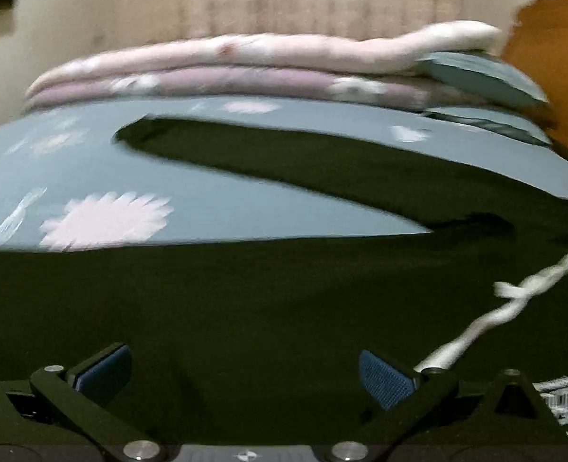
> How far from the camera would you say the blue pillow located at (486, 75) is? (Unit: cm) No need to be exact.
87
> I'm wondering how far pixel (188, 317) is from the blue pillow located at (486, 75). (Unit: cm) No need to be exact.
108
> Find which of pixel (230, 123) and pixel (226, 85) lies farther from the camera.
pixel (226, 85)
> Let me know the depth of pixel (188, 317). (Unit: cm) No need to be exact.
22
> Which is closer to where the photo was taken from, pixel (107, 23) or pixel (310, 159)?
pixel (310, 159)
> closest to cam between pixel (16, 389) and pixel (319, 18)?
pixel (16, 389)
